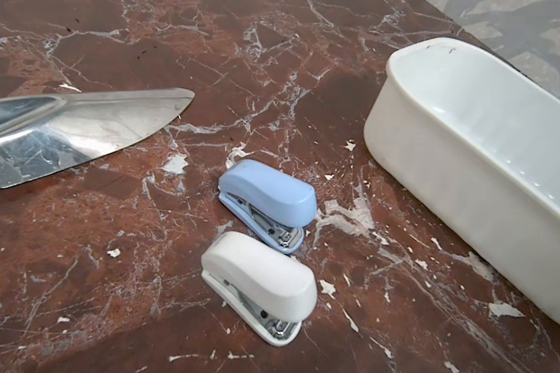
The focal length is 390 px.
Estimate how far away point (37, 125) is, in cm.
22.4
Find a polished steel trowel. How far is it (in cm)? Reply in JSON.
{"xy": [45, 134], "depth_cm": 22.6}
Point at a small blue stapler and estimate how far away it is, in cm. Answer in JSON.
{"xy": [264, 196], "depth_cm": 22.8}
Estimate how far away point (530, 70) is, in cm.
60.7
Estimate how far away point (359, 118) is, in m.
0.36
